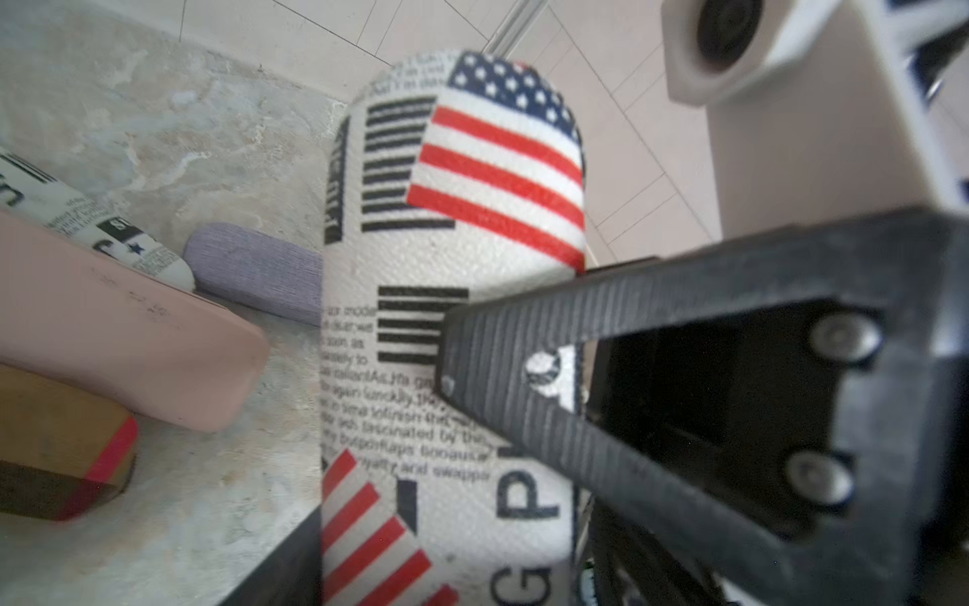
Side offset from my fingertips to the pink case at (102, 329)? A rough figure will do. Answer: left: 21cm
Give the along-axis distance from the fingertip plane to the pink case. A rough figure will do. Answer: 11cm
